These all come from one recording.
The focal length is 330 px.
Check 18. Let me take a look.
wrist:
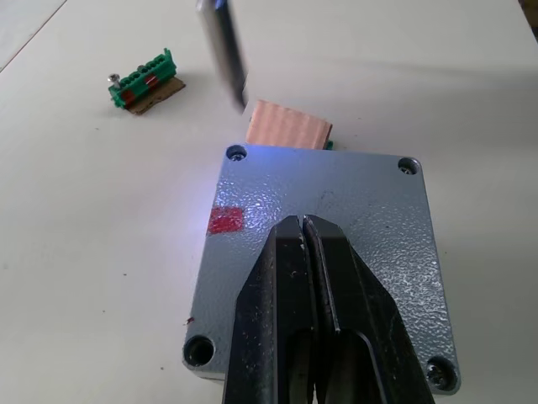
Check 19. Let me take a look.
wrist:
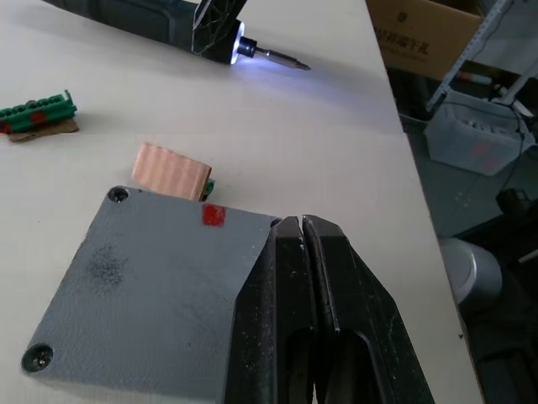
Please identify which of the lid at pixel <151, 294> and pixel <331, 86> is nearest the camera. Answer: lid at pixel <151, 294>
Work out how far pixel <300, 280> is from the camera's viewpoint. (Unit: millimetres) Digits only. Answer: 64
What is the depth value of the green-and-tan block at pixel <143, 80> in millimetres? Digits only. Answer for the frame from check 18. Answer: 207
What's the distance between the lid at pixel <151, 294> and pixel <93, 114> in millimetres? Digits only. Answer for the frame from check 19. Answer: 174
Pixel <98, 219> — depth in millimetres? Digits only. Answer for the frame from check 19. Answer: 128
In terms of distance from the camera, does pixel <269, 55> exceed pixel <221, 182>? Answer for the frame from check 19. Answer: Yes.
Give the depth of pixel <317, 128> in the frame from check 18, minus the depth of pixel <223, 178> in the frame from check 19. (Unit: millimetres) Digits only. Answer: -48
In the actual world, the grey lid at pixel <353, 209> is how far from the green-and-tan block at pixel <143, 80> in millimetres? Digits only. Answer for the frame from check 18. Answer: 166
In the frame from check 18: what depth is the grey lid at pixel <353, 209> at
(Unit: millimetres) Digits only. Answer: 108
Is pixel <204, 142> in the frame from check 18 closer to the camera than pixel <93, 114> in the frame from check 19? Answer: Yes.
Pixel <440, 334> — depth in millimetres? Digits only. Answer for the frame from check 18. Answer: 87
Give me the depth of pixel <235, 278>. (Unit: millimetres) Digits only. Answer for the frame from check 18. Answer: 94
